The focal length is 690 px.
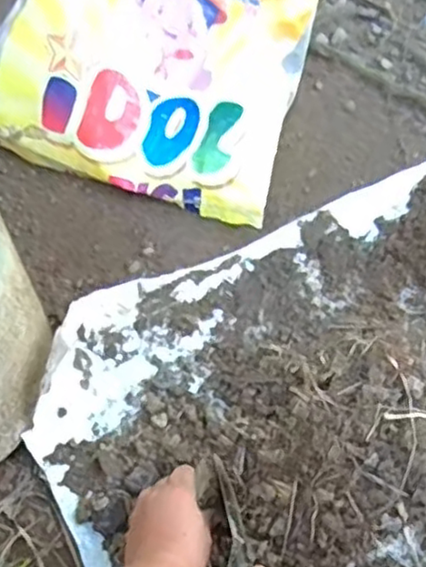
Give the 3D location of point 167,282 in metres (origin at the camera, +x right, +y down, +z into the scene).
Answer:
(-0.050, 0.001, 0.764)

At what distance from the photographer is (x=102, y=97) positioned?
80.6 centimetres

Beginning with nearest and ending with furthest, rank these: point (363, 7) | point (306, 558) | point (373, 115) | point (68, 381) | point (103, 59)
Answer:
point (306, 558) < point (68, 381) < point (103, 59) < point (373, 115) < point (363, 7)

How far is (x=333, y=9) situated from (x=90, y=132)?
439 millimetres

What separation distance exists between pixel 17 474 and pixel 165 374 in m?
0.175

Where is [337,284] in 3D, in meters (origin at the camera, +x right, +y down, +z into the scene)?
(0.139, 0.002, 0.769)

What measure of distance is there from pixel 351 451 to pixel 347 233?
11.63 inches

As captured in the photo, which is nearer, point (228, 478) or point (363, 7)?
point (228, 478)

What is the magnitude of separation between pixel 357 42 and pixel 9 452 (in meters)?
0.727

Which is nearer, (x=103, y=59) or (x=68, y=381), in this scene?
(x=68, y=381)

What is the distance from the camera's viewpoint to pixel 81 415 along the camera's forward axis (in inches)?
26.69

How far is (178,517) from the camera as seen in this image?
1.713 feet

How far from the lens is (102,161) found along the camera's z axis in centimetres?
82.8

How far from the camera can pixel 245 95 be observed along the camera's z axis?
81.7 cm

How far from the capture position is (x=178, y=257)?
79.4 cm

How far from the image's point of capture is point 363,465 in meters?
0.587

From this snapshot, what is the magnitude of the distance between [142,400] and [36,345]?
127 millimetres

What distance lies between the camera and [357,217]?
0.819m

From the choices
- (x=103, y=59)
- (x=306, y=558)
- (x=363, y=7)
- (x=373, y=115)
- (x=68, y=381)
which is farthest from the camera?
(x=363, y=7)

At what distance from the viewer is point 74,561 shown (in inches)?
23.66

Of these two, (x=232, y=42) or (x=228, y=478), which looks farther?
(x=232, y=42)

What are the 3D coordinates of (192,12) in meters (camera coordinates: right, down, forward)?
(-0.023, -0.300, 0.824)

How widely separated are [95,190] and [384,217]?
0.345 m
